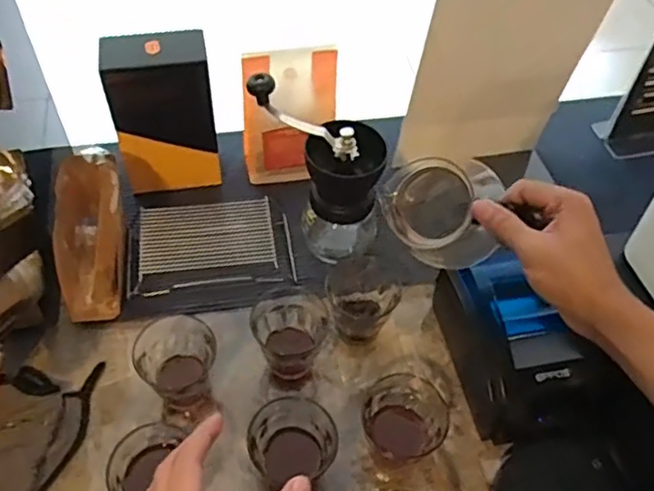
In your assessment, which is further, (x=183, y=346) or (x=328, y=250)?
(x=328, y=250)

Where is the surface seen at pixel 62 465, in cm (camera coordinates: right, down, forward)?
(-25.9, 21.5, 61.0)

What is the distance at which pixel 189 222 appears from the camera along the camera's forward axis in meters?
0.744

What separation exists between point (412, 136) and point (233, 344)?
33.2 centimetres

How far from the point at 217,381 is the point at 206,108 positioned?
314 millimetres

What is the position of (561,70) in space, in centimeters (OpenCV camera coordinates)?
(29.3, -21.9, 79.1)

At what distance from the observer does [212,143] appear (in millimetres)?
775

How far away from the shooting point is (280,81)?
746mm

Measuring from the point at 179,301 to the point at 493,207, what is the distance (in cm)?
39.0

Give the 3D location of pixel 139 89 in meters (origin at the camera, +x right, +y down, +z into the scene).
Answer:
(-0.208, -0.173, 0.692)

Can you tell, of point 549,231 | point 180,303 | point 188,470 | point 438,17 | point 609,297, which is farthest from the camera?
point 180,303

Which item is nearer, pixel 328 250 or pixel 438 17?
pixel 438 17

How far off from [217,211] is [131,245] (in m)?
0.110

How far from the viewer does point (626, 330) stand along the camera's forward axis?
439mm

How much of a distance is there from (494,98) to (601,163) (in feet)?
0.788

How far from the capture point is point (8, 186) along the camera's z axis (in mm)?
611

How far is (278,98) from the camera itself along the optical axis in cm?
75.2

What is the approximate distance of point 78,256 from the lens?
730 millimetres

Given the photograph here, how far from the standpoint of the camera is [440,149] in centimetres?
77.8

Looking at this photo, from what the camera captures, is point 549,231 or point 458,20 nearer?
point 549,231

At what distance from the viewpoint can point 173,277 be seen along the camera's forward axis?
28.63 inches

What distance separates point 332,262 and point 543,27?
1.190 ft

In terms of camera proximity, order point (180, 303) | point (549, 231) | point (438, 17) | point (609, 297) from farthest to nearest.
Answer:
point (180, 303) > point (438, 17) > point (549, 231) > point (609, 297)
